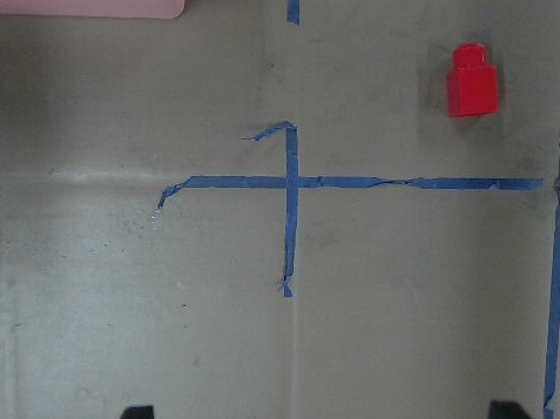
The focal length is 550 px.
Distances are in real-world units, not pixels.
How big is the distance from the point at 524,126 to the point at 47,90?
412mm

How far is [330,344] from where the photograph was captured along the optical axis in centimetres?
49.0

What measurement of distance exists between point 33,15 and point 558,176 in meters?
0.473

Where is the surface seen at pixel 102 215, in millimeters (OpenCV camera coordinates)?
(-154, 5, 476)

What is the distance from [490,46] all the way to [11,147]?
42.1 cm

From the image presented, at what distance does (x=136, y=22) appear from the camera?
0.464 metres

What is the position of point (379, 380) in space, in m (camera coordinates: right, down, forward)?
(0.091, 0.156, 0.493)

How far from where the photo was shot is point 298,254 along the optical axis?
1.583 feet

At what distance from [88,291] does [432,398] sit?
0.325 metres

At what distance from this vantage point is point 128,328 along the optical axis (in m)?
0.484

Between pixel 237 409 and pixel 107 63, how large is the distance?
1.065ft

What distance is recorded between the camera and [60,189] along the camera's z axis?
473mm

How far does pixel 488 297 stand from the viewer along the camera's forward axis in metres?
0.490

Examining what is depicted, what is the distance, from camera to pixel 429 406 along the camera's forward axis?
49.6 cm

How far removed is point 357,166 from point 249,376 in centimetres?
21.1

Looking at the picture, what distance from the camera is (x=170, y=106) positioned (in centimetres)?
47.0

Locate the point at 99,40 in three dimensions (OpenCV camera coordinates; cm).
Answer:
(-15.3, -14.3, 46.4)

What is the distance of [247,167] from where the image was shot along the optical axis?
0.475 metres
